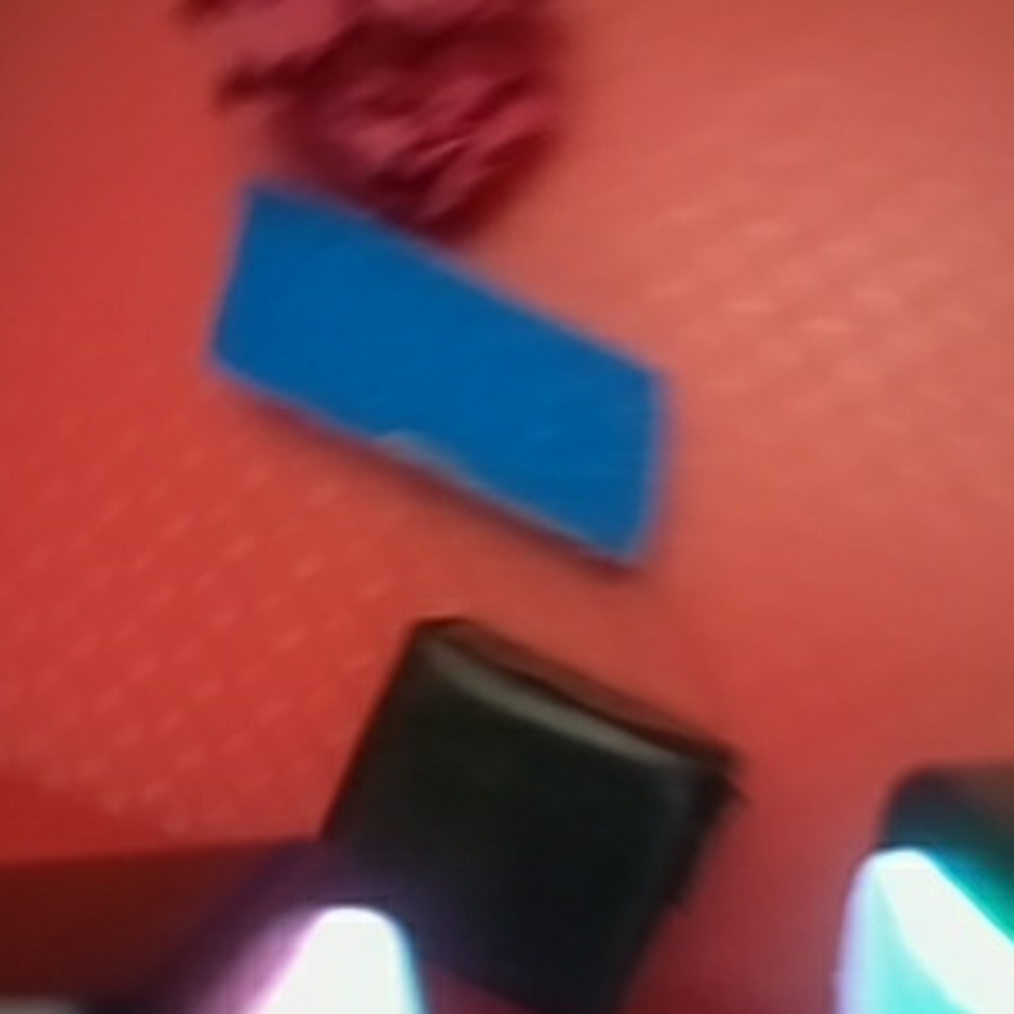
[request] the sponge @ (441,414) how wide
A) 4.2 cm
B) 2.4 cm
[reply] B) 2.4 cm
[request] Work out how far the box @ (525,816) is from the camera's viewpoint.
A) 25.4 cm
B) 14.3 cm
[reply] B) 14.3 cm
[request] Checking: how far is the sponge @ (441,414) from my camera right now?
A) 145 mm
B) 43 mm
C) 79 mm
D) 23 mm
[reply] A) 145 mm
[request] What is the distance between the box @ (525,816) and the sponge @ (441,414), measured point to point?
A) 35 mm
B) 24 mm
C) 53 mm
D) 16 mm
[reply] C) 53 mm
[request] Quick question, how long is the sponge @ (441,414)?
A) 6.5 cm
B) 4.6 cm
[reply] A) 6.5 cm
